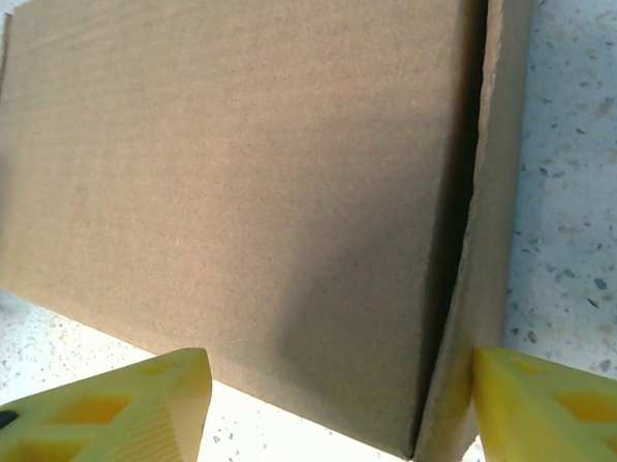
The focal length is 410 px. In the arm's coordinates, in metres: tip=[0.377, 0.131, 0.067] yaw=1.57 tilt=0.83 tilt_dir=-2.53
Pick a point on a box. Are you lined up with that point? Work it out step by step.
Box: at (249, 152)
Going straight down, the gripper lands at: (344, 366)
Error right in the picture ≈ -0.032 m
Error up in the picture ≈ 0.059 m
Picture right, in the arm's axes = (cos(yaw), sin(yaw)) = (cos(1.57), sin(1.57)) = (0.001, 1.000)
Picture up, in the arm's axes = (-sin(yaw), cos(yaw)) = (-1.000, 0.001)
Move = error right · picture right + error up · picture up = -0.032 · (0.001, 1.000) + 0.059 · (-1.000, 0.001) = (-0.059, -0.032) m
Goal = tip + move = (0.377, 0.131) + (-0.059, -0.032) = (0.318, 0.099) m
Distance to move = √((-0.059)² + (-0.032)²) = 0.067 m
Lined up (within 0.02 m)? 0.067 ≥ 0.02, so no
